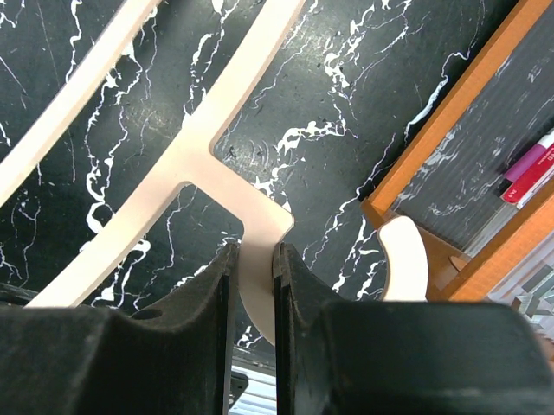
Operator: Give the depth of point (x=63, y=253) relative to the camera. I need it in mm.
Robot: 340 mm.
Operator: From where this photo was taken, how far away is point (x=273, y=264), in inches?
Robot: 5 in.
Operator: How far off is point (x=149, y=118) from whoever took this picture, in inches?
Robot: 11 in.
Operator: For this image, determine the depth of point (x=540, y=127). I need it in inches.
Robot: 13 in.
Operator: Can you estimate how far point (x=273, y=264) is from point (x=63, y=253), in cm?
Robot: 31 cm.
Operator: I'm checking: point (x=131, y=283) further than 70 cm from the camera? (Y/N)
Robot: N.
